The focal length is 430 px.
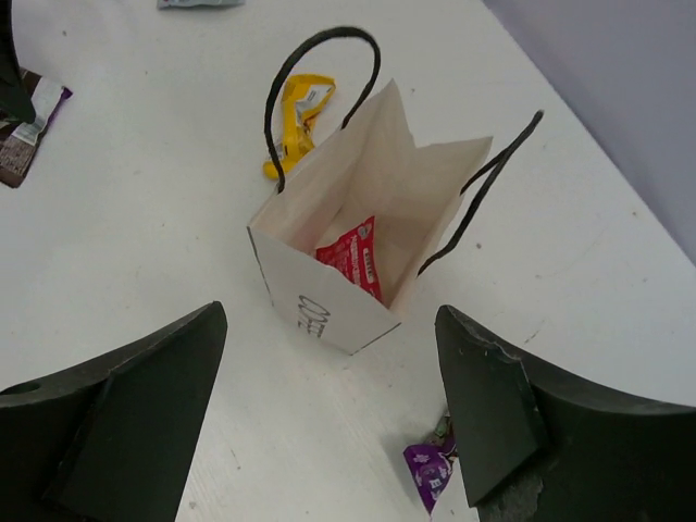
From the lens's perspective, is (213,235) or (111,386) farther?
(213,235)

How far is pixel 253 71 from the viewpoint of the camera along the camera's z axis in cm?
49.9

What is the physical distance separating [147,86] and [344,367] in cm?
38.1

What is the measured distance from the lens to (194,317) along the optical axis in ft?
0.413

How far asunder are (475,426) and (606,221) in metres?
0.489

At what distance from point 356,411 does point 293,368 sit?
2.90 inches

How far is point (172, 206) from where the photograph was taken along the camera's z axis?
0.444m

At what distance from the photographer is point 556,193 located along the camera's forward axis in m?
0.502

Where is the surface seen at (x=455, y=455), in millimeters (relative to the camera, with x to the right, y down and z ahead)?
(95, 167, 377)

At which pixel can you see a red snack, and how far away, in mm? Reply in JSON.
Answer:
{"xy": [353, 258], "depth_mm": 389}

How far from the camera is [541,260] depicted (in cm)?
47.6

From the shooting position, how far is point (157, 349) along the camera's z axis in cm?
9.9

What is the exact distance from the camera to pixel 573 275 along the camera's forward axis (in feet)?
1.561

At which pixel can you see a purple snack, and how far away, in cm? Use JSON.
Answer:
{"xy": [430, 471], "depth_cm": 36.2}

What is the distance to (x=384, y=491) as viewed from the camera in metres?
0.393

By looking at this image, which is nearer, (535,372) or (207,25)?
(535,372)

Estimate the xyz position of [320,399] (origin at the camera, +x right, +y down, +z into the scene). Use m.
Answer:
(-0.027, 0.127, 0.408)

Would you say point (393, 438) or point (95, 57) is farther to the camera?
point (95, 57)

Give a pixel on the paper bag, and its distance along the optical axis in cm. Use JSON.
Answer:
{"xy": [327, 285], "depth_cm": 24.7}

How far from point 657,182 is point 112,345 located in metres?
0.619
